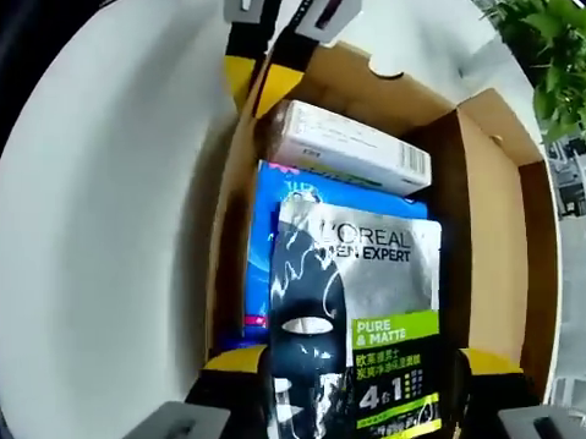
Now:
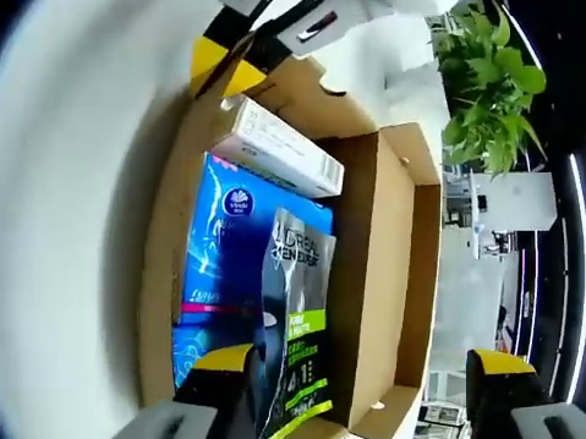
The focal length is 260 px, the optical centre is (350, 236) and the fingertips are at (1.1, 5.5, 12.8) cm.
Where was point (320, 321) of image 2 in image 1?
[429, 325]
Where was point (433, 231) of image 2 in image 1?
[548, 216]
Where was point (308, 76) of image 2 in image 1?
[354, 65]
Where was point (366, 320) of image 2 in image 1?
[476, 323]
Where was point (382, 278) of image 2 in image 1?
[494, 272]
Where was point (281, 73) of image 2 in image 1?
[328, 72]
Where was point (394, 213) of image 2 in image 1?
[497, 198]
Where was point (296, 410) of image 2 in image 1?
[382, 429]
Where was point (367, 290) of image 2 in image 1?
[475, 286]
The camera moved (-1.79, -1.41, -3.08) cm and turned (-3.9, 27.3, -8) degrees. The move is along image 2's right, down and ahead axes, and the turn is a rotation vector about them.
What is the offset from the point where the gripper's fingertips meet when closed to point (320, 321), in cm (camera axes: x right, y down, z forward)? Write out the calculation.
Same point in image 1: (429, 325)
Lens distortion: too large to triangulate
Depth ≈ 20.4 cm
Right of the camera ≈ -2.5 cm
Down from the camera ≈ 7.0 cm
From the fingertips = (right, down, depth) - fingertips = (-2.5, 7.0, 20.4) - (1.1, 5.5, 12.8) = (-3.6, 1.5, 7.6) cm
Would closing now pinch that exact spot? no
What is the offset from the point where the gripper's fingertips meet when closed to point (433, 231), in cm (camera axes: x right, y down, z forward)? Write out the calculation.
Same point in image 1: (548, 216)
Lens distortion: too large to triangulate
Depth ≈ 35.7 cm
Right of the camera ≈ 11.8 cm
Down from the camera ≈ -0.6 cm
From the fingertips = (right, down, depth) - fingertips = (11.8, -0.6, 35.7) - (1.1, 5.5, 12.8) = (10.7, -6.1, 22.9) cm
Would closing now pinch that exact spot? no
